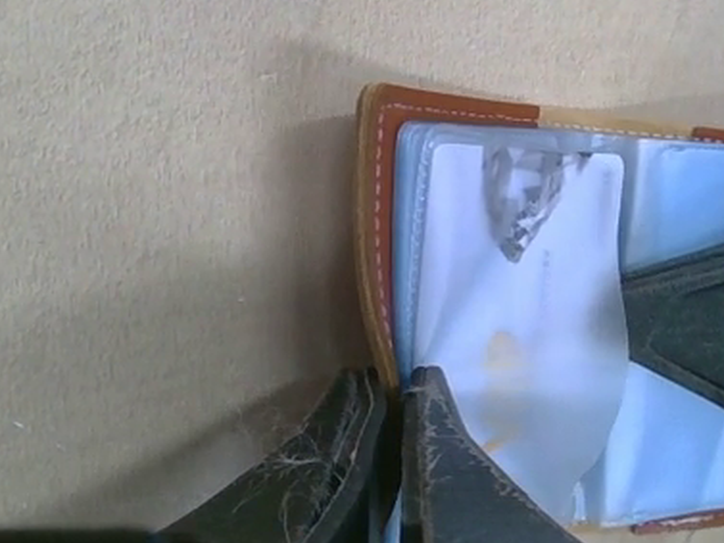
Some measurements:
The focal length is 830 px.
Measured from the camera, the closer of the spot at pixel column 611, row 426 and the spot at pixel column 425, row 169 is the spot at pixel column 425, row 169.
Measured from the camera, the closer of the spot at pixel column 582, row 108 and the spot at pixel column 62, row 123 is the spot at pixel column 62, row 123.
distance from the spot at pixel column 398, row 22 to the spot at pixel column 582, row 108 is roughly 5.3 cm
